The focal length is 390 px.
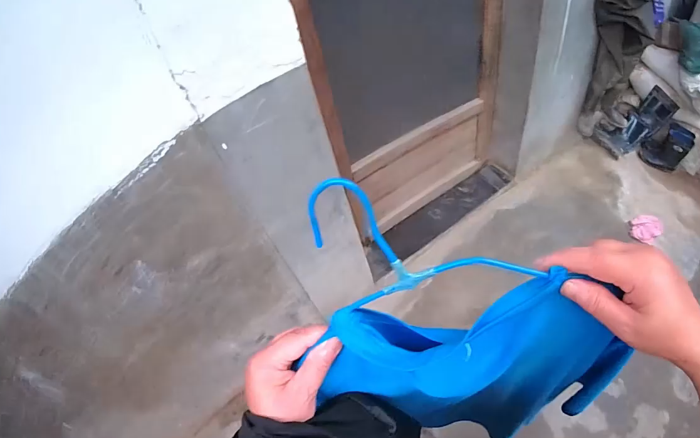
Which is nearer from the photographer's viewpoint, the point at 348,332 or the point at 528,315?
the point at 528,315

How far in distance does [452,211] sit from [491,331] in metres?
1.456

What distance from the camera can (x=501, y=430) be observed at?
0.663 metres

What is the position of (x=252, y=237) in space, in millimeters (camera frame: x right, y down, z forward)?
(-267, 45, 1027)

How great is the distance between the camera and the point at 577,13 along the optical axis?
1153 millimetres

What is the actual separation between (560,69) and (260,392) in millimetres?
1605

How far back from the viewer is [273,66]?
74.8cm

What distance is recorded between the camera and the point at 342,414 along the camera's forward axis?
33.7cm

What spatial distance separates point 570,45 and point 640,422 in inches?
61.00

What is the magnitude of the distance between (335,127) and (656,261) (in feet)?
3.436

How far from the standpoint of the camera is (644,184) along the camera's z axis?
160.1 centimetres

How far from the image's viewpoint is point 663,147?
5.259ft

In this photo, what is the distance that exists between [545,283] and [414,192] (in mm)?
1326

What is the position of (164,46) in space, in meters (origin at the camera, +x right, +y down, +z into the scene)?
(-0.334, -0.311, 0.572)

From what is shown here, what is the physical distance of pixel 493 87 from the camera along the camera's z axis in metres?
1.431

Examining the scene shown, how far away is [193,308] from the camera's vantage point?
100.6cm

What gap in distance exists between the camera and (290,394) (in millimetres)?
294

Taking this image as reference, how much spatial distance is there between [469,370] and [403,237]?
135.1 centimetres

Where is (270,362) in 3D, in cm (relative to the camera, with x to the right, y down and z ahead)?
(-7.0, 11.8, 30.4)
